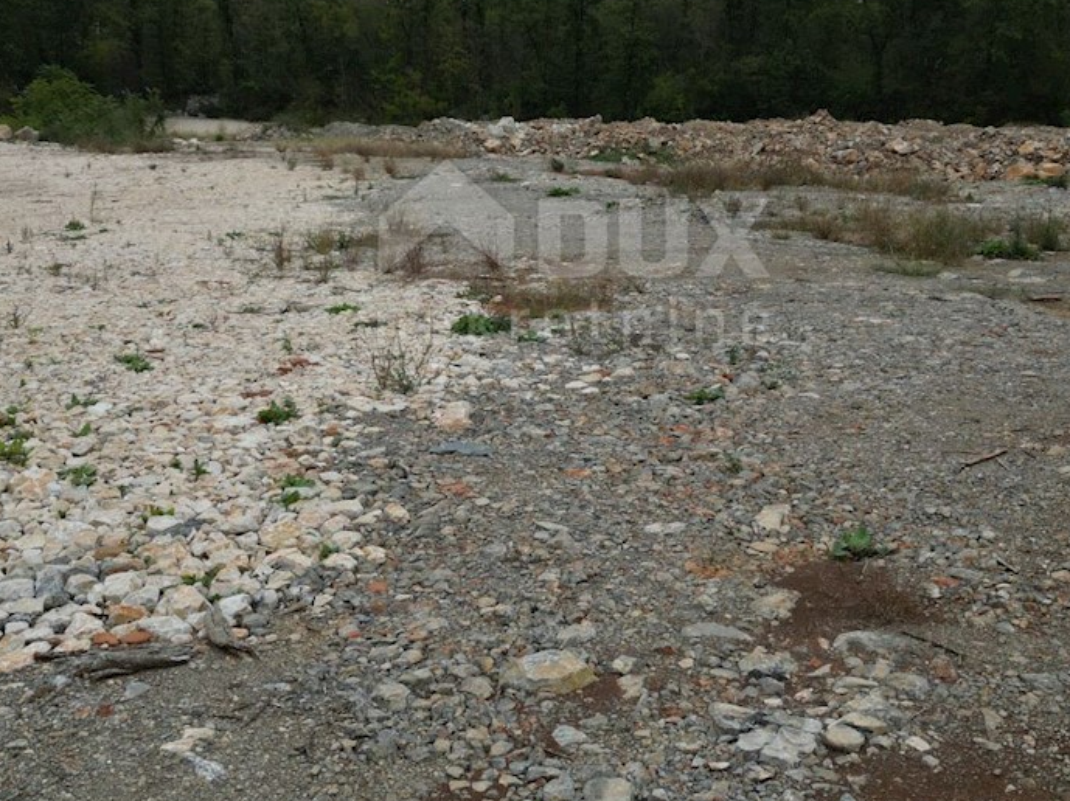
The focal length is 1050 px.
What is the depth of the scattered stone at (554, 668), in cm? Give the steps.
Endpoints: (502, 672), (596, 676)
Actual span ≈ 32.5 cm
Span in the image = sqrt((596 - 502)^2 + (676 - 672)^2) = 94 px
Distance = focal length * actual span / span in the image = 1050 * 32.5 / 94 = 363.0 cm
